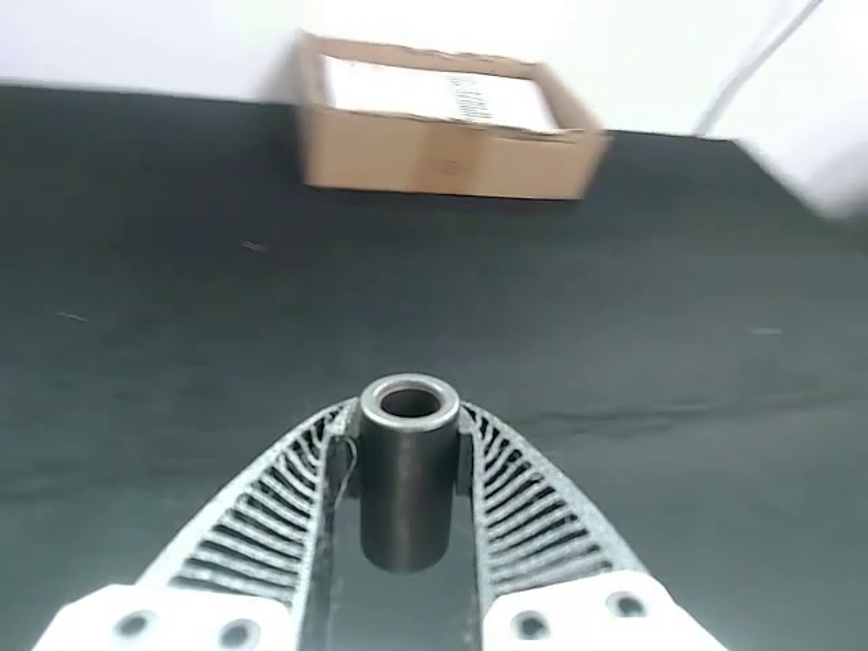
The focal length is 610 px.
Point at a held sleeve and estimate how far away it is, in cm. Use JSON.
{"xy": [408, 475], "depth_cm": 11.9}
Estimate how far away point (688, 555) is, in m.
0.303
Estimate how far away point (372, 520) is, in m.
0.129
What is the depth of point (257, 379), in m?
0.325
